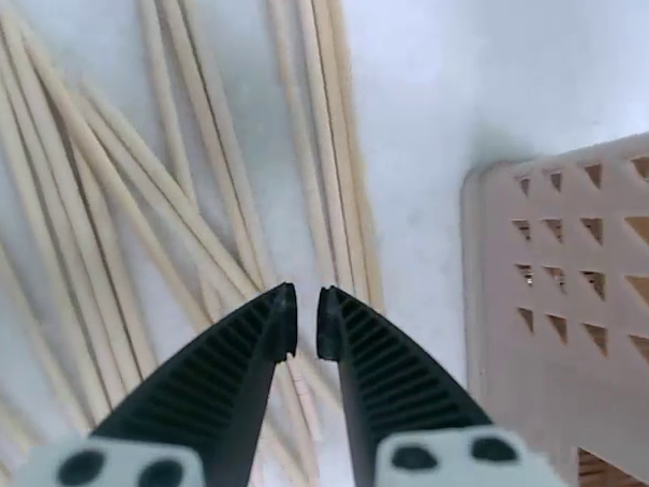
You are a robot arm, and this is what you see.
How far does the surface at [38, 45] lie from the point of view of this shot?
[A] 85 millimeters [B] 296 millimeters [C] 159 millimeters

[C]

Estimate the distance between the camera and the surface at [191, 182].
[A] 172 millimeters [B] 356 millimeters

[A]

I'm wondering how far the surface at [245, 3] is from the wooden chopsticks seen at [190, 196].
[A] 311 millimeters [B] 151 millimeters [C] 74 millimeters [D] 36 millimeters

[C]

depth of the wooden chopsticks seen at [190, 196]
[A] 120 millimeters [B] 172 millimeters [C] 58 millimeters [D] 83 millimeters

[B]

